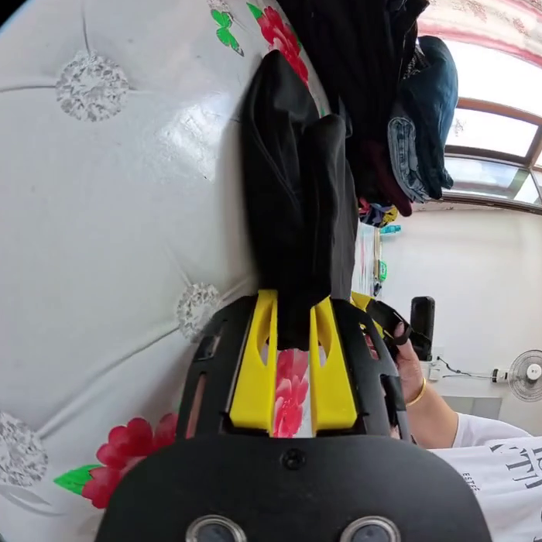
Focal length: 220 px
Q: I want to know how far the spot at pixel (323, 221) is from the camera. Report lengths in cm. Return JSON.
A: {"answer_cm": 12.9}
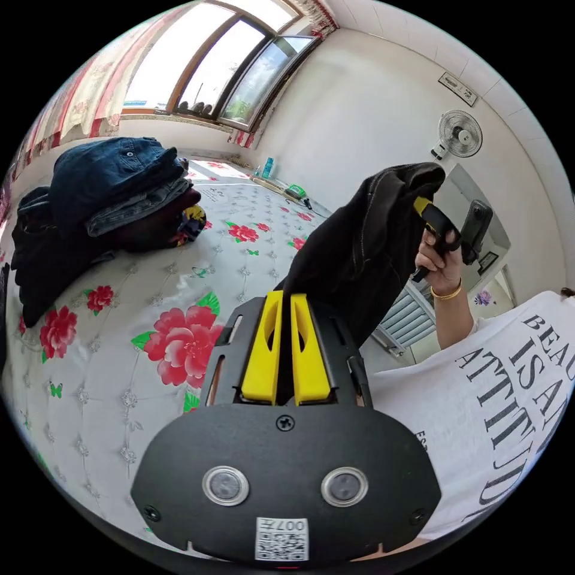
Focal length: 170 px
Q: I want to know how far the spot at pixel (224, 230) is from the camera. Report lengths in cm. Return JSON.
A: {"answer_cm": 62.8}
